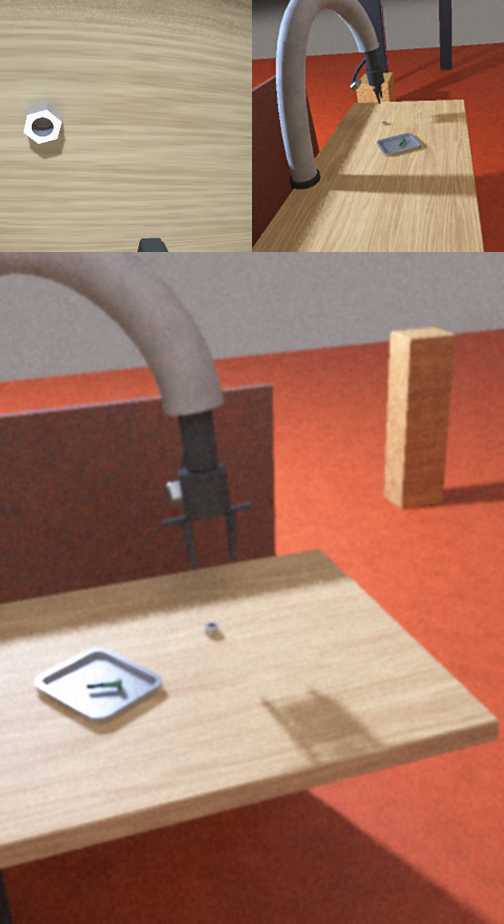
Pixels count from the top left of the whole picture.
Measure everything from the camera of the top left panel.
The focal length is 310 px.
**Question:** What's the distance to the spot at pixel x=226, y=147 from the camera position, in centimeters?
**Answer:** 21.1 centimeters

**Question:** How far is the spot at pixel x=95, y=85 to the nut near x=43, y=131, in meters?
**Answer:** 0.040 meters

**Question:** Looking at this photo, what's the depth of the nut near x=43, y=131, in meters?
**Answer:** 0.173 meters

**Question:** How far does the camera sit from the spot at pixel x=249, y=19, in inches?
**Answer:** 6.6 inches

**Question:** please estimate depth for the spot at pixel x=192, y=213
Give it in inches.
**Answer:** 9.4 inches

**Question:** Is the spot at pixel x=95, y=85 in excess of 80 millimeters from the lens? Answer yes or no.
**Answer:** yes

